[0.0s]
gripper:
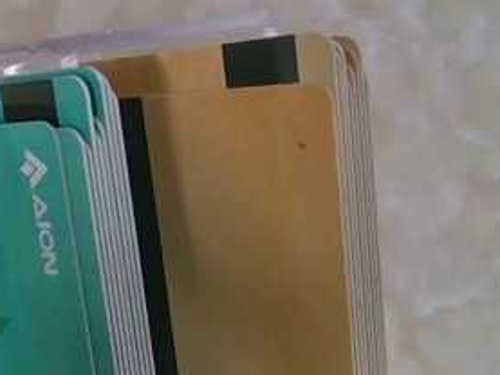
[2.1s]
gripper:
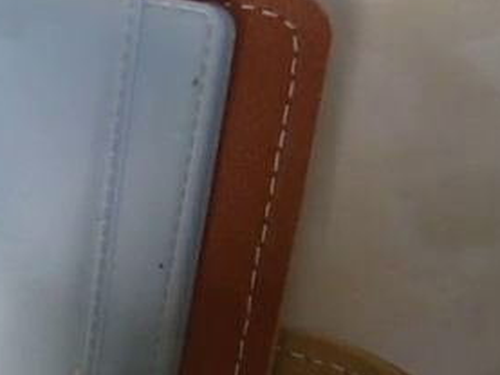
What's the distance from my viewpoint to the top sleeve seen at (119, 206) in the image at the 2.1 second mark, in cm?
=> ~8.7 centimeters
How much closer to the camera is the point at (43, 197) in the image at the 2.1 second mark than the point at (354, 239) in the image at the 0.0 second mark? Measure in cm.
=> 2.3 centimeters
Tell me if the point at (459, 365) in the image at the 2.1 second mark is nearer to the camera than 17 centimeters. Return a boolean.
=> true
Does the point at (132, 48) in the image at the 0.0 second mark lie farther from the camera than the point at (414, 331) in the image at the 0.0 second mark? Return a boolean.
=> false
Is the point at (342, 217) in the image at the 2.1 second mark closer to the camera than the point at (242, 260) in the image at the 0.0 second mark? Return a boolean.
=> true
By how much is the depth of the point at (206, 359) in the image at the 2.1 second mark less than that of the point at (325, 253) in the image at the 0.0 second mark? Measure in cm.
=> 2.1 centimeters
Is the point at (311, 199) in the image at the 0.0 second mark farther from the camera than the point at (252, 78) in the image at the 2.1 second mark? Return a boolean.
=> true
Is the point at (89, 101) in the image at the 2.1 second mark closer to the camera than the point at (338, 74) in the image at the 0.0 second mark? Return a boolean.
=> true
